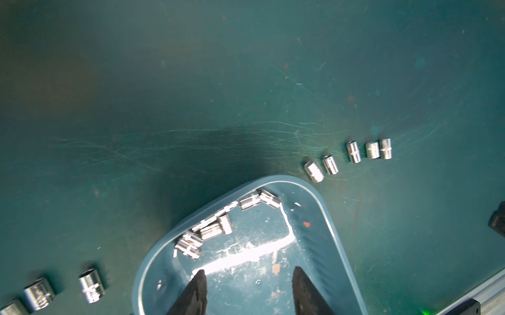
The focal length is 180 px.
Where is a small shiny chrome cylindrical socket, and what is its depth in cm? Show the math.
Pixel: (90, 281)
Opposite edges: (86, 271), (97, 300)
Size in the image = √((97 - 86)² + (300 - 271)²) = 31 px
Actual size ≈ 2.8 cm
Distance = focal length × actual size / size in the image = 180 × 2.8 / 31 = 16.3 cm
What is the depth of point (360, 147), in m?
0.233
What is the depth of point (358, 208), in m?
0.242
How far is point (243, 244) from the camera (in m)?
0.202
